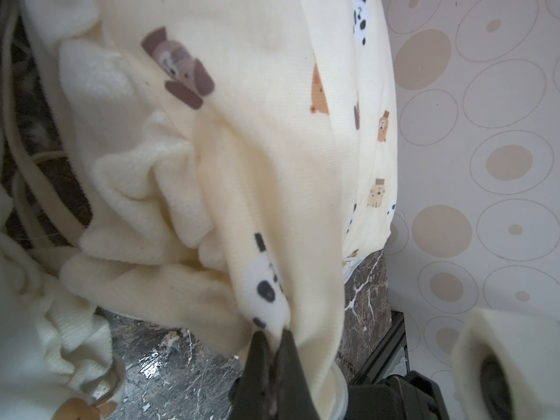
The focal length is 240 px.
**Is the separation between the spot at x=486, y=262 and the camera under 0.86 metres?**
yes

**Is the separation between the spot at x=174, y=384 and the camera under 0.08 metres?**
no

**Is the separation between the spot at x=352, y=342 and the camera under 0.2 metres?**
no

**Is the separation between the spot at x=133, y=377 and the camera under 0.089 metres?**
no

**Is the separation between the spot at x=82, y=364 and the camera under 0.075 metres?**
no

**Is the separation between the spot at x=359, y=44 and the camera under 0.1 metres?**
no

